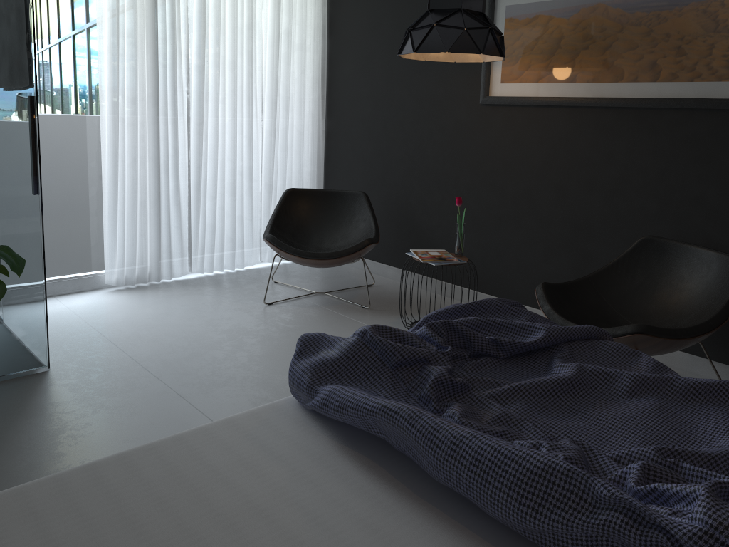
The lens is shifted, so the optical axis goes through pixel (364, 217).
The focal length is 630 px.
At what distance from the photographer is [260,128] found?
4.85 metres

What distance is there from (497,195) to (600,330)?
2126 mm

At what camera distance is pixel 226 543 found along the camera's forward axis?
1198mm

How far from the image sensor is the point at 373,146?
4856 mm

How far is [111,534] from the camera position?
1.21 m

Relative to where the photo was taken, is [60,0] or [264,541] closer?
[264,541]

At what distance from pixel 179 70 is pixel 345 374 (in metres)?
3.26

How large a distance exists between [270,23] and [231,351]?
2.67 meters

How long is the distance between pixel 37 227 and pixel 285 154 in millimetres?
2394

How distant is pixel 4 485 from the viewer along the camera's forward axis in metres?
2.07

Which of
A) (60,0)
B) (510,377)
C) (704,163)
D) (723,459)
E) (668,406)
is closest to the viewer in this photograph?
(723,459)

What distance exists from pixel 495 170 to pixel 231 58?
2.09 metres

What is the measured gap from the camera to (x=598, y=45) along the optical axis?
344 centimetres

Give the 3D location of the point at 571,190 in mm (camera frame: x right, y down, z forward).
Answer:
(1196, -155, 3637)

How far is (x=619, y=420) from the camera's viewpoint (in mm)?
1558

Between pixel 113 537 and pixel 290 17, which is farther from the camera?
pixel 290 17

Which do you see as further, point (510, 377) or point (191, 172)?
point (191, 172)

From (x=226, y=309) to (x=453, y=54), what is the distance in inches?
82.5

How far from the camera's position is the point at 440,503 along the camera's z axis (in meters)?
1.34

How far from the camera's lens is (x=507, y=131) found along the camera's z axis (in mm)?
3926

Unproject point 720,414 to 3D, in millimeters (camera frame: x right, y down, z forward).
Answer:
(900, 498, 1591)

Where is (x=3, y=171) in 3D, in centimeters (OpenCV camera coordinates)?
(-156, -20, 272)

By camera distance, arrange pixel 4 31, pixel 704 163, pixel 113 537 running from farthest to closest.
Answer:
pixel 704 163
pixel 4 31
pixel 113 537
